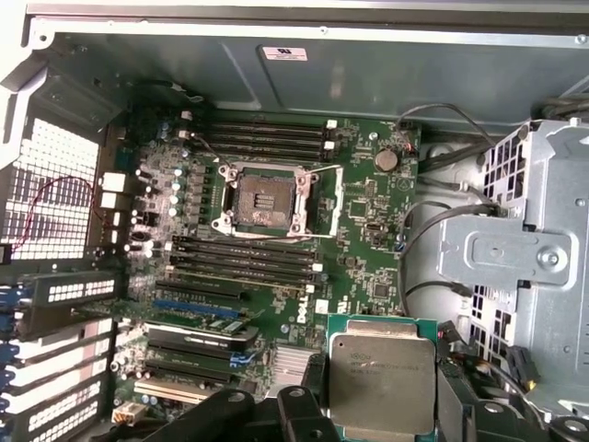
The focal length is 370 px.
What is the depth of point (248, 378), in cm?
36.4
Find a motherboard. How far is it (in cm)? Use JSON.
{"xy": [355, 198], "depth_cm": 36.1}
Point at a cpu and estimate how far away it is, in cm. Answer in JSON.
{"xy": [382, 377], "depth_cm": 14.1}
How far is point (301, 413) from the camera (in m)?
0.10
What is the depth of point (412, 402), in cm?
13.6
